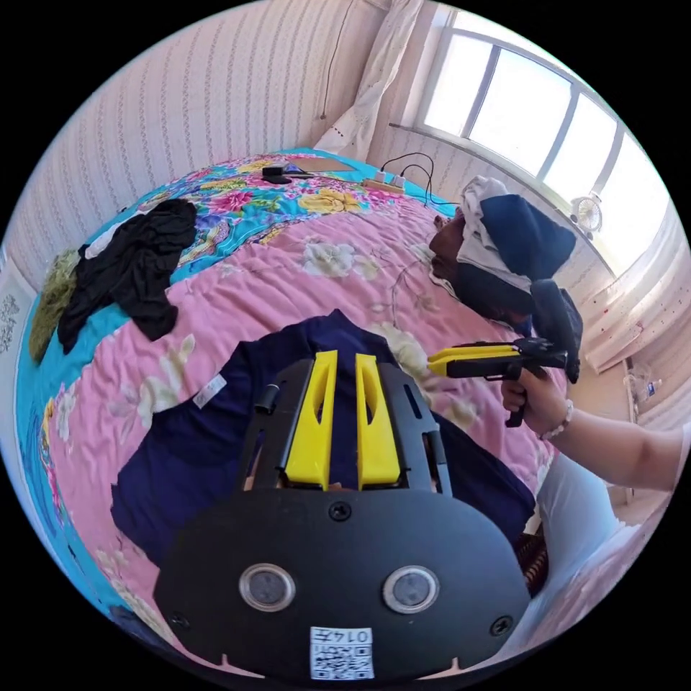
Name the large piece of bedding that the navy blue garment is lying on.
The pink floral blanket
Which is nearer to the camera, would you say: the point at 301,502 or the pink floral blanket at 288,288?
The closer one is the point at 301,502.
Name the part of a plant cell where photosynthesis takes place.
The chloroplast
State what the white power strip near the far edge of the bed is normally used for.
Powering several electrical devices
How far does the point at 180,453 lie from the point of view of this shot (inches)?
Roughly 8.0 inches.
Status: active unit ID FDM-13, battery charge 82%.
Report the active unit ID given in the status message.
The active unit ID is FDM-13.
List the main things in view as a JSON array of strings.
["bed", "pink floral blanket", "blue floral bedding", "navy blue garment", "black garment", "pile of clothes", "power strip", "window", "curtains", "hand-held gripper", "person's arm"]
